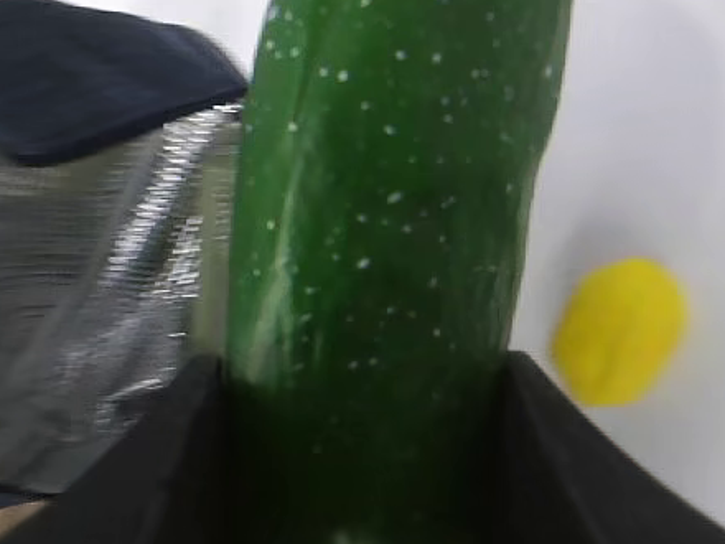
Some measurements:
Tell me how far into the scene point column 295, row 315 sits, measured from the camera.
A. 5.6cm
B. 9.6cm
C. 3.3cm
B
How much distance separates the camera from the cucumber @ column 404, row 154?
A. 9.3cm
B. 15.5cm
A
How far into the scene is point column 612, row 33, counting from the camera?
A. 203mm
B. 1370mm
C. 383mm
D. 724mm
C
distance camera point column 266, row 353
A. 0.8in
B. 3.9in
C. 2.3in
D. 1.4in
B
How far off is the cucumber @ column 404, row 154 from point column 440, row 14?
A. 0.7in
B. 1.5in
A
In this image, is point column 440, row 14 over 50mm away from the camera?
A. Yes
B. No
A
